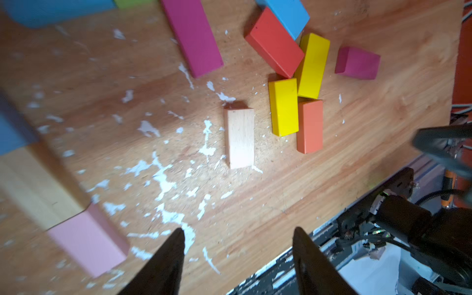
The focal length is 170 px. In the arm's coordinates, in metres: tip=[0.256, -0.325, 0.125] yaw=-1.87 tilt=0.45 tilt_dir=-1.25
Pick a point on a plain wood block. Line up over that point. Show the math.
Plain wood block: pixel (238, 118)
Where the gripper would land: (206, 173)
Error right in the image: about 0.033 m
Error up in the image: about 0.057 m
Image right, in the arm's axes = (cos(yaw), sin(yaw)) = (cos(-1.87), sin(-1.87)) = (-0.295, -0.956)
Image up, in the arm's axes = (-sin(yaw), cos(yaw)) = (0.956, -0.295)
Move = error right * image right + error up * image up = 0.033 * (-0.295, -0.956) + 0.057 * (0.956, -0.295) = (0.045, -0.048) m
New position = tip + move = (0.256, -0.325) + (0.045, -0.048) = (0.301, -0.373) m
Length of the move = sqrt(0.045^2 + (-0.048)^2) = 0.066 m
Lined up to begin with (within 0.02 m)? 0.066 >= 0.02, so no
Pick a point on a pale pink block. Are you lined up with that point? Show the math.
Pale pink block: pixel (86, 236)
Where the gripper would land: (206, 173)
Error right in the image: about -0.107 m
Error up in the image: about -0.033 m
Image right, in the arm's axes = (cos(yaw), sin(yaw)) = (cos(-1.87), sin(-1.87)) = (-0.295, -0.956)
Image up, in the arm's axes = (-sin(yaw), cos(yaw)) = (0.956, -0.295)
Move = error right * image right + error up * image up = -0.107 * (-0.295, -0.956) + (-0.033) * (0.956, -0.295) = (0.000, 0.112) m
New position = tip + move = (0.256, -0.325) + (0.000, 0.112) = (0.256, -0.213) m
Length of the move = sqrt(0.000^2 + 0.112^2) = 0.112 m
Lined up (within 0.02 m)? 0.112 >= 0.02, so no
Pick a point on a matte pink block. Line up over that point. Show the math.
Matte pink block: pixel (184, 11)
Where the gripper would land: (206, 173)
Error right in the image: about -0.015 m
Error up in the image: about 0.138 m
Image right, in the arm's axes = (cos(yaw), sin(yaw)) = (cos(-1.87), sin(-1.87)) = (-0.295, -0.956)
Image up, in the arm's axes = (-sin(yaw), cos(yaw)) = (0.956, -0.295)
Move = error right * image right + error up * image up = -0.015 * (-0.295, -0.956) + 0.138 * (0.956, -0.295) = (0.136, -0.026) m
New position = tip + move = (0.256, -0.325) + (0.136, -0.026) = (0.392, -0.351) m
Length of the move = sqrt(0.136^2 + (-0.026)^2) = 0.138 m
Lined up to begin with (within 0.02 m)? 0.138 >= 0.02, so no
